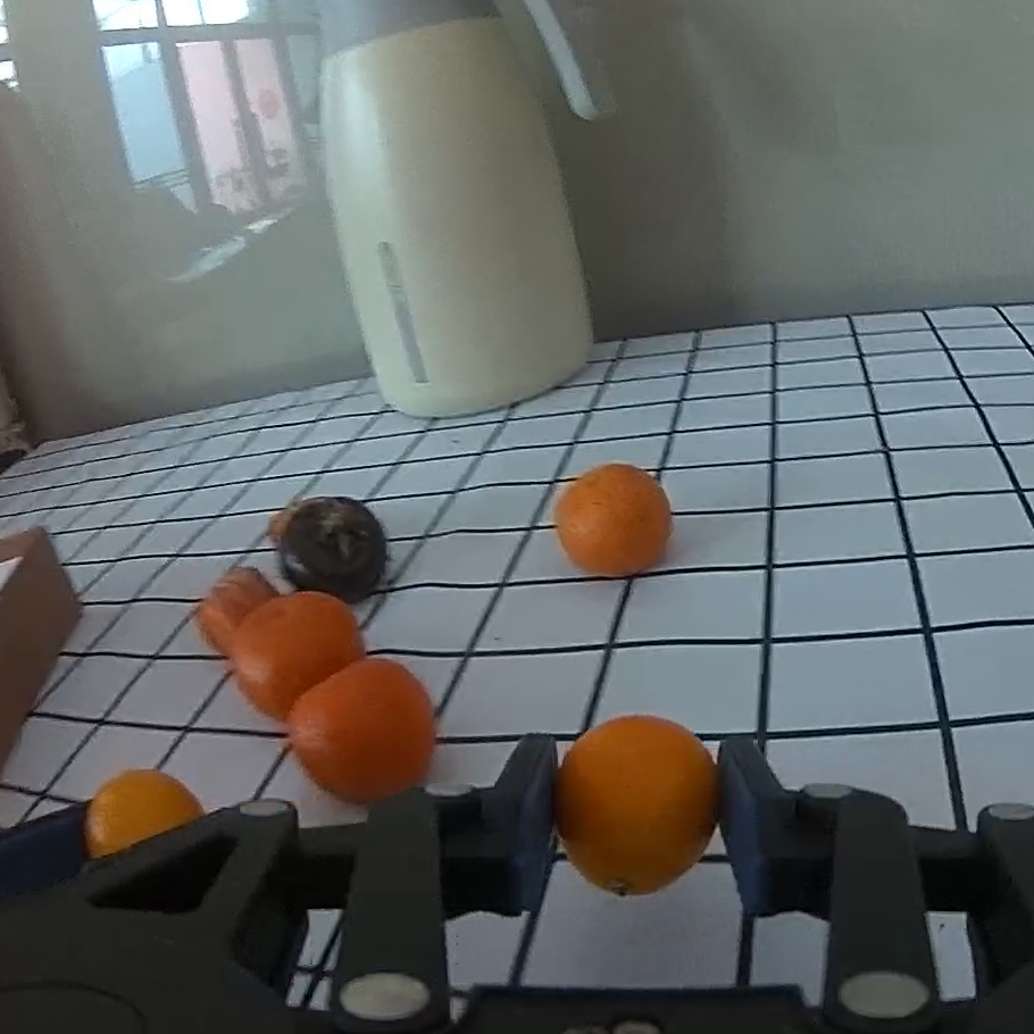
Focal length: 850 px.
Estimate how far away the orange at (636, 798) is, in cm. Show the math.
True span ~ 2.7 cm
Opposite edges: (636, 716), (636, 893)
Apparent span = 893 - 716 = 177 px
Distance from the camera = focal length * true span / apparent span = 850 * 2.7 / 177 = 13.0 cm
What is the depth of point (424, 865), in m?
0.077
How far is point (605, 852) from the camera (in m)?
0.120
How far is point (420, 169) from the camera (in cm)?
39.0
